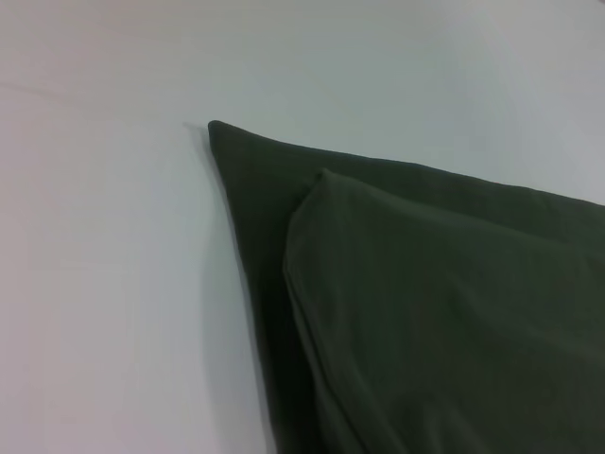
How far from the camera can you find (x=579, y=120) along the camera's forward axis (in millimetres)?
544

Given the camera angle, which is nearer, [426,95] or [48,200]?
[48,200]

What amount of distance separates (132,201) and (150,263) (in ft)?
0.11

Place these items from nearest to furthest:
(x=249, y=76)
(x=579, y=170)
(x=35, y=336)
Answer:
(x=35, y=336)
(x=249, y=76)
(x=579, y=170)

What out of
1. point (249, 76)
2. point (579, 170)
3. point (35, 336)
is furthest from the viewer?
point (579, 170)

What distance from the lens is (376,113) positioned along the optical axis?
388 millimetres

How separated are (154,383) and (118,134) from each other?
127mm

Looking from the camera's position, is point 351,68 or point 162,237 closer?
point 162,237

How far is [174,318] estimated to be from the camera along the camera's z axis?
0.785 ft

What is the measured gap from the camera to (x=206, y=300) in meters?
0.25

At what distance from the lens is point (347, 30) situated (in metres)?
0.45

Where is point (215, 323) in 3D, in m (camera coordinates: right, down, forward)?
(-0.035, 0.040, 0.248)

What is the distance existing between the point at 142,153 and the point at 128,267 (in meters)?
0.07

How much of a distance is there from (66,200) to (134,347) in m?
0.07

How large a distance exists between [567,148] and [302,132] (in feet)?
0.88

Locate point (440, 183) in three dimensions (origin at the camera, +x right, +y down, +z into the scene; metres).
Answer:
(0.094, -0.031, 0.376)

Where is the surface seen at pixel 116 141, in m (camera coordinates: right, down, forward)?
(-0.087, -0.043, 0.281)

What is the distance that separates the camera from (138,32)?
334mm

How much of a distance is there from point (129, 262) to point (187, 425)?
0.07 metres

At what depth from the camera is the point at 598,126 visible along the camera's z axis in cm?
55.8

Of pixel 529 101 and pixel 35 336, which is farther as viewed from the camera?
pixel 529 101

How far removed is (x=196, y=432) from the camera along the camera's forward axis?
8.64 inches

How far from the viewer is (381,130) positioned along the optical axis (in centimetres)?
37.8
